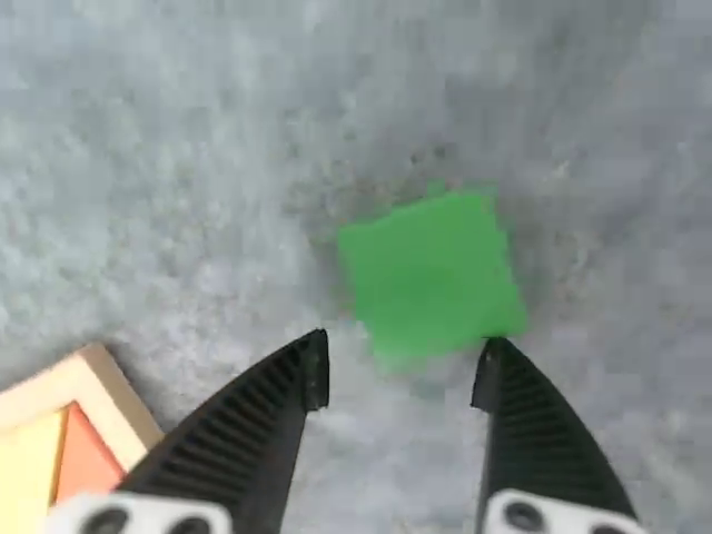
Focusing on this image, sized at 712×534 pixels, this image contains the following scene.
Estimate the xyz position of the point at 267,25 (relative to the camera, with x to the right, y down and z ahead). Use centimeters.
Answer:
(-1.9, -5.4, 11.6)

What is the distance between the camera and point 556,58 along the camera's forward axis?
0.364 feet

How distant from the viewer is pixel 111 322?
14.2 cm

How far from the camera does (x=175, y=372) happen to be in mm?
144

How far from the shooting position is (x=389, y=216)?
0.398 ft

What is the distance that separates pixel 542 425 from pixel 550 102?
0.228 ft

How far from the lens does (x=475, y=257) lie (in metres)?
0.12

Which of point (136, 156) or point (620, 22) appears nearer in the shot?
point (620, 22)

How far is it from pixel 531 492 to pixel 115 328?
11.5cm

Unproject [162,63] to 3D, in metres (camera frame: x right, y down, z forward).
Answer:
(-0.045, -0.047, 0.121)

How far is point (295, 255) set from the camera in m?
0.13

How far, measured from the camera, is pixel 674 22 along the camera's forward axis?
0.349 feet

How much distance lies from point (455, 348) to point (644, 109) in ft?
0.23

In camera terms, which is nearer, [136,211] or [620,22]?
[620,22]

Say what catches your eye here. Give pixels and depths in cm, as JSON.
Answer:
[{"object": "green square", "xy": [431, 273], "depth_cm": 12.1}]

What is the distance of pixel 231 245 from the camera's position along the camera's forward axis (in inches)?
5.20

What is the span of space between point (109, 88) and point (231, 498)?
100 mm

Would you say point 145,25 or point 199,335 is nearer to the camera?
point 145,25
